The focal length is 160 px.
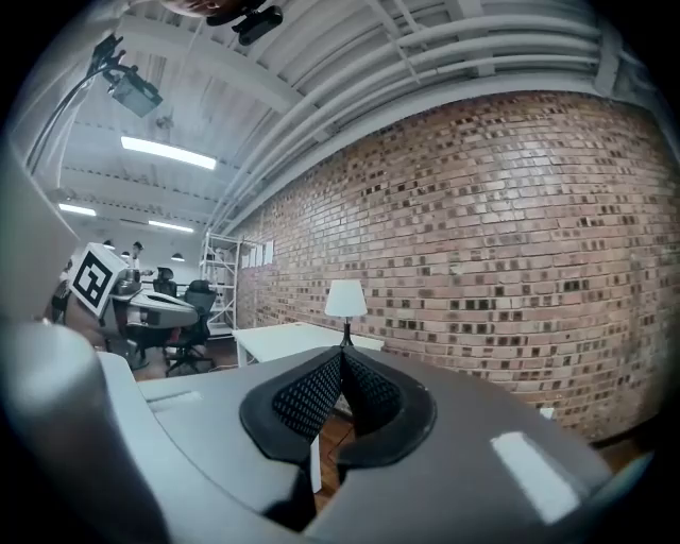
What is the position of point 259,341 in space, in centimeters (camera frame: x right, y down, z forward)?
(-47.8, 42.8, 82.9)

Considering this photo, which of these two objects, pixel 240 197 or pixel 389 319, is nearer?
pixel 389 319

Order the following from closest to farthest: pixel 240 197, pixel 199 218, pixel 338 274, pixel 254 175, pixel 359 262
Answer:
pixel 359 262, pixel 338 274, pixel 254 175, pixel 240 197, pixel 199 218

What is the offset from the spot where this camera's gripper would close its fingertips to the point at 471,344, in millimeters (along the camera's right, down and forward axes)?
(656, 329, 521)

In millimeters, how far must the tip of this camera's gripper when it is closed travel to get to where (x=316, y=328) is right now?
1174

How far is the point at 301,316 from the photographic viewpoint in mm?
1422

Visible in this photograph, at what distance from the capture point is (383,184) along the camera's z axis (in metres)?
1.035

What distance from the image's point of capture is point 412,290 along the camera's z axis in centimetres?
85.4

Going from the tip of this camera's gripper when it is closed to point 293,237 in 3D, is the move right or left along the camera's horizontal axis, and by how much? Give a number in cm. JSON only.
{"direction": "left", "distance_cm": 49.4}

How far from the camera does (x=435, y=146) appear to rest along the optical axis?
32.04 inches

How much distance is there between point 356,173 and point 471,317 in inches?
49.98

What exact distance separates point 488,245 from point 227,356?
9.840 feet

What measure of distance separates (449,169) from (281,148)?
5.305 feet

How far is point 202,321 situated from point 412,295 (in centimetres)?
212.4

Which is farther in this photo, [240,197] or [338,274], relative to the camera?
[240,197]

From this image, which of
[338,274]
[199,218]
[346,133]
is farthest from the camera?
[199,218]

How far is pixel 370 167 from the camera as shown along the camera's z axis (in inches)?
44.08

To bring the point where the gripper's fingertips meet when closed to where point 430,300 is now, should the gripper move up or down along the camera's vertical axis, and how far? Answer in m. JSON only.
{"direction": "down", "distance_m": 0.117}

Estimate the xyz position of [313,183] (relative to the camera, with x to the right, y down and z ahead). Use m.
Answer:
(-0.285, -0.882, 1.529)

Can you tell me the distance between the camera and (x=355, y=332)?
41.45 inches

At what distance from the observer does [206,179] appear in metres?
2.291

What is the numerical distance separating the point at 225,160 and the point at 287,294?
2450 millimetres

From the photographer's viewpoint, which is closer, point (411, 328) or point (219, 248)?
point (411, 328)

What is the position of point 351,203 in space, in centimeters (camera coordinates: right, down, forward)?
(7.5, -50.8, 119.6)

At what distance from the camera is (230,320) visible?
2.719 meters

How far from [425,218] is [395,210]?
0.655 feet

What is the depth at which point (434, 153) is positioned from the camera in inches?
32.21
